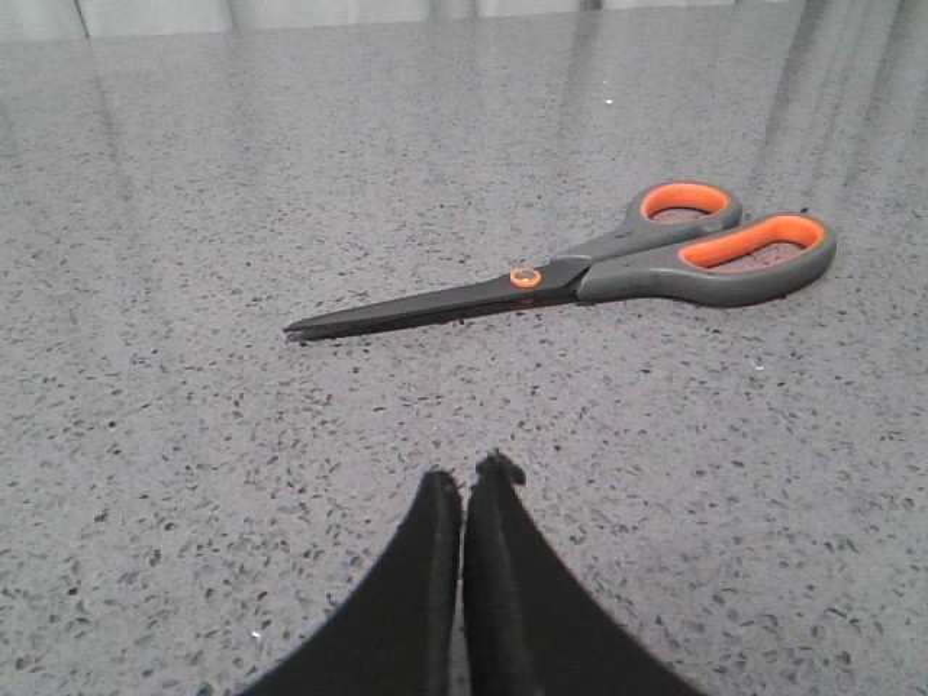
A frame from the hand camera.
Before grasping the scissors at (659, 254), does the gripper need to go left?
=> no
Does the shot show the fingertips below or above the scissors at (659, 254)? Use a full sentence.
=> In the shot, the fingertips are below the scissors at (659, 254).
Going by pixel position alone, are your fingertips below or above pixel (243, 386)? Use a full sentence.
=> In the picture, the fingertips are below pixel (243, 386).
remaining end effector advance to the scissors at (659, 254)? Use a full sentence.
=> For the fingertips to be even with the scissors at (659, 254), the arm must advance 14.4 cm.
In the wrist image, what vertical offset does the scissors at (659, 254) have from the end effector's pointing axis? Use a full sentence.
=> Measured in the wrist cam image, the scissors at (659, 254)'s vertical distance from the end effector's aim line is 0.5 cm up.
